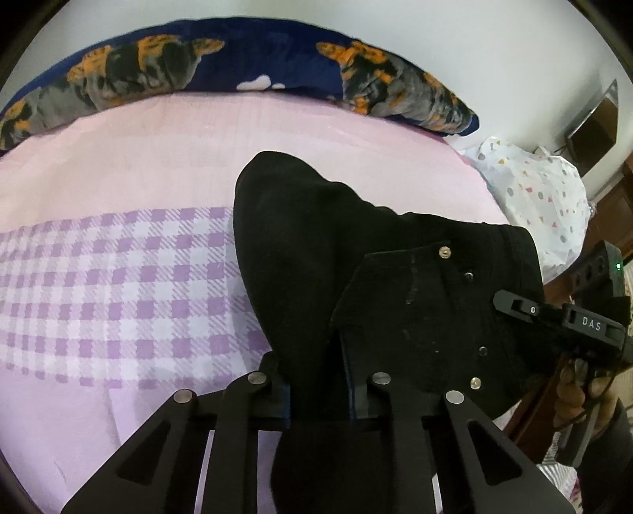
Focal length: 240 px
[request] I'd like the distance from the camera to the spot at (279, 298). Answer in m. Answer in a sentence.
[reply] Looking through the camera, the spot at (279, 298) is about 0.102 meters away.
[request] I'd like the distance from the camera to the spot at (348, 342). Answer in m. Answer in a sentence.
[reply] Looking through the camera, the spot at (348, 342) is about 0.101 meters away.
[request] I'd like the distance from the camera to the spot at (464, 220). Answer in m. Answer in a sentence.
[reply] Looking through the camera, the spot at (464, 220) is about 0.332 meters away.
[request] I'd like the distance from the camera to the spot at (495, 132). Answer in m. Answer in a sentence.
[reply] Looking through the camera, the spot at (495, 132) is about 0.617 meters away.
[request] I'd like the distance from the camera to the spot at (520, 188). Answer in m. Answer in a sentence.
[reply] Looking through the camera, the spot at (520, 188) is about 0.592 meters away.
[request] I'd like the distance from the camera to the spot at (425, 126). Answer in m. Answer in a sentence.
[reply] Looking through the camera, the spot at (425, 126) is about 0.436 meters away.
